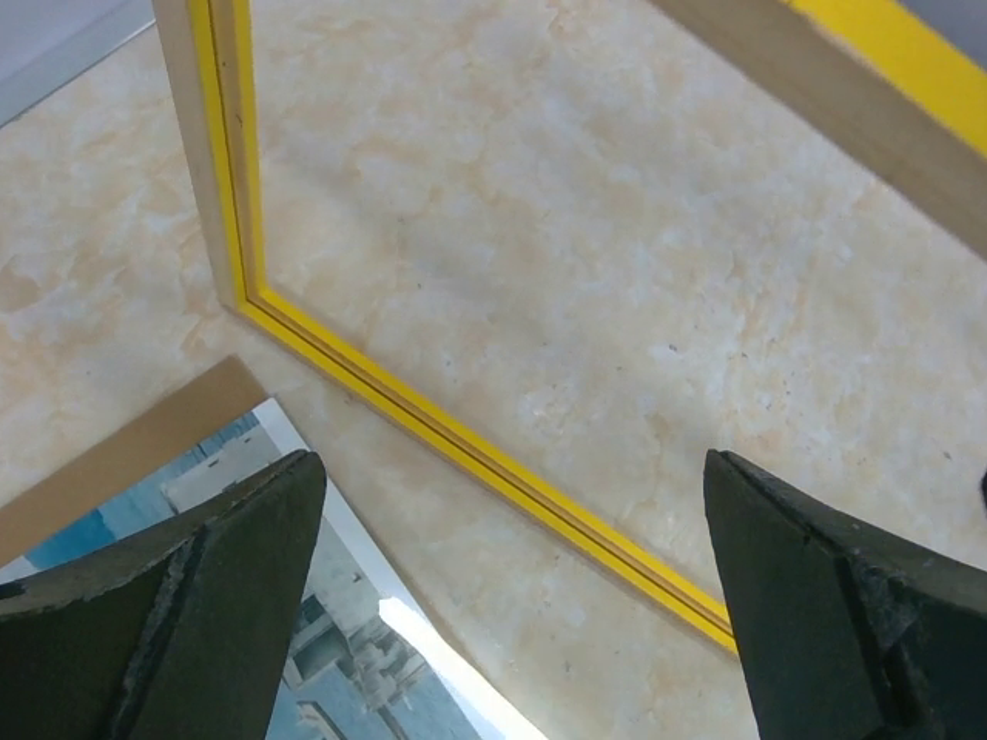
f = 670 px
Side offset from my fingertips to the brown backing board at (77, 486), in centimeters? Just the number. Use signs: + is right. -23.6
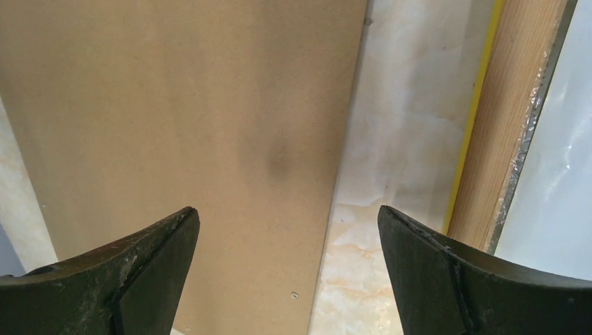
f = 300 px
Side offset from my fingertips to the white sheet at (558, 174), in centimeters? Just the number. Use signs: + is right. 10.9
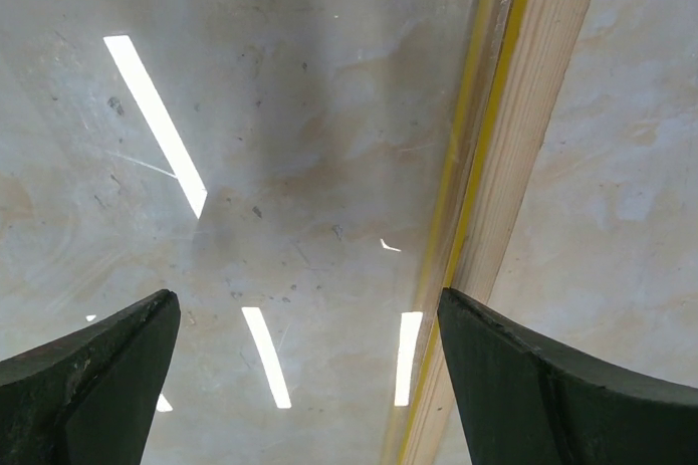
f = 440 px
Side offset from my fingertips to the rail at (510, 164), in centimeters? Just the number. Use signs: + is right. 6.4
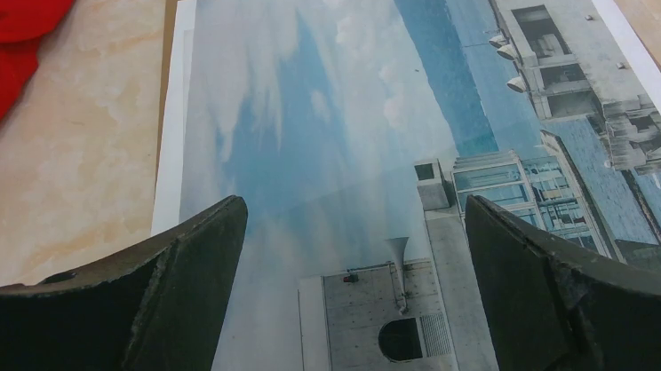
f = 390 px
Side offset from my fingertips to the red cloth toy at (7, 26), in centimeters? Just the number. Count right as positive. -21.7
